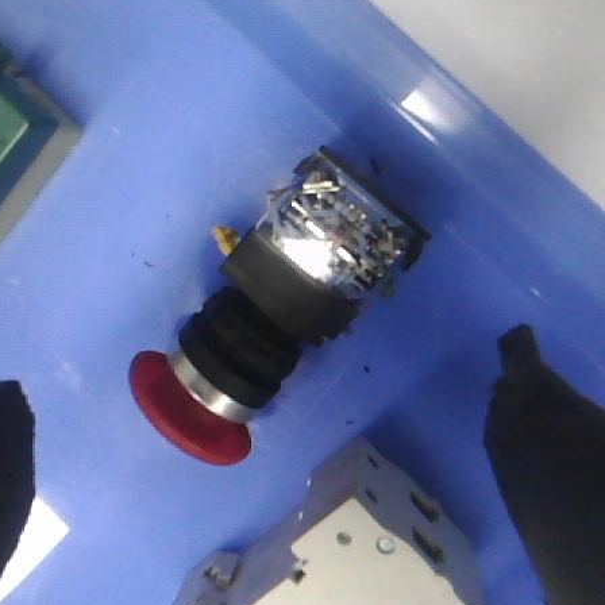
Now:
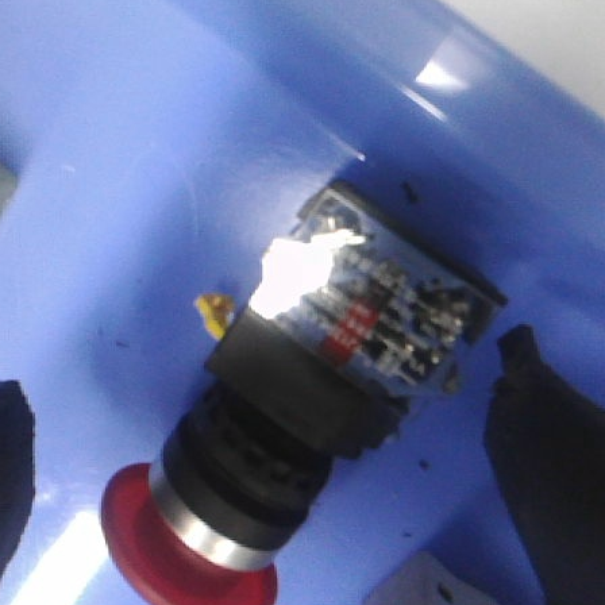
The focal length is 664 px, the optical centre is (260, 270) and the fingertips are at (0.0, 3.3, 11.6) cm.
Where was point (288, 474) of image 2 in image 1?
[270, 351]
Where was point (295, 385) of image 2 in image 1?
[282, 286]
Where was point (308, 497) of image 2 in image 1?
[282, 371]
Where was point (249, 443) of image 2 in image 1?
[244, 326]
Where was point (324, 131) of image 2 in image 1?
[320, 115]
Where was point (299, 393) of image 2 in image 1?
[284, 292]
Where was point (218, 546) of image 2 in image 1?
[216, 399]
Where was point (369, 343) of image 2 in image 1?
[335, 260]
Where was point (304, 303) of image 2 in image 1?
[294, 229]
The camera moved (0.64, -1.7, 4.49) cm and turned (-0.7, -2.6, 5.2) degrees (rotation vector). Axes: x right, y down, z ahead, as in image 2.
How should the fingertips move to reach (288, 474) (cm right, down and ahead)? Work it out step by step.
In image 1: (270, 351)
Lens distortion: small
Corrected for the turn = (270, 351) rotated by (0.7, 2.6, -5.2) degrees = (307, 340)
Disparity in y = 340 - 474 = -134 px
Pixels from centre = 340 - 270 = 70 px
Depth = (focal length * move down - pixels from centre * move ahead) / disparity = (664 * (-1.7) - 70 * 4.49) / (-134) = (-1128.8 - 314.3) / (-134) = -1443.1 / (-134) = 10.8 cm
Right of the camera = (x - centre x) * depth / focal length = (288 - 260) * 10.8 / 664 = 0.5 cm
Down from the camera = (y - centre y) * depth / focal length = (474 - 270) * 10.8 / 664 = 3.3 cm
From the fingertips = (right, down, depth) - fingertips = (0.5, 3.3, 10.8) - (0.0, 3.3, 11.6) = (0.5, 0.0, -0.8) cm
Is that point where the fingertips would close? yes
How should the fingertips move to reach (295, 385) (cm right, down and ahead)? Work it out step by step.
In image 1: (282, 286)
Lens distortion: small
Corrected for the turn = (282, 286) rotated by (0.7, 2.6, -5.2) degrees = (313, 274)
Disparity in y = 274 - 385 = -111 px
Pixels from centre = 274 - 270 = 4 px
Depth = (focal length * move down - pixels from centre * move ahead) / disparity = (664 * (-1.7) - 4 * 4.49) / (-111) = (-1128.8 - 17.96) / (-111) = -1146.76 / (-111) = 10.3 cm
Right of the camera = (x - centre x) * depth / focal length = (295 - 260) * 10.3 / 664 = 0.5 cm
Down from the camera = (y - centre y) * depth / focal length = (385 - 270) * 10.3 / 664 = 1.8 cm
From the fingertips = (right, down, depth) - fingertips = (0.5, 1.8, 10.3) - (0.0, 3.3, 11.6) = (0.5, -1.5, -1.3) cm
Is that point where the fingertips would close? no
